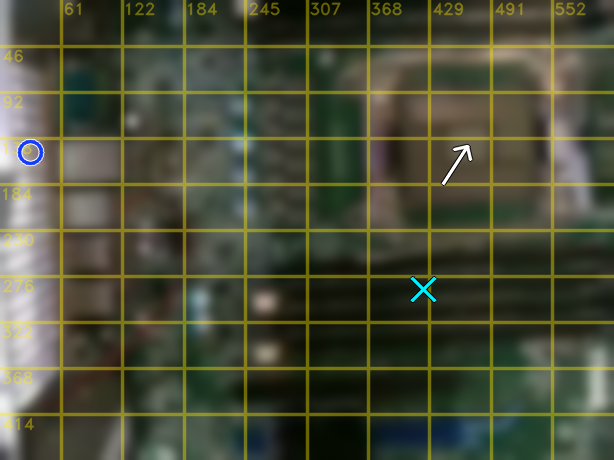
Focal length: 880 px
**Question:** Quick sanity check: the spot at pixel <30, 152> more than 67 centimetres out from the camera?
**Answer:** no

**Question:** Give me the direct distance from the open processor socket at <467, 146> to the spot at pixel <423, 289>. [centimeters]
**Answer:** ~6.1 centimetres

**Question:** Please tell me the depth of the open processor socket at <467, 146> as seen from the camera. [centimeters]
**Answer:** I'd estimate 36.2 centimetres.

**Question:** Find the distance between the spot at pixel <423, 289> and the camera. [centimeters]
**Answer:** It's about 36.5 centimetres away.

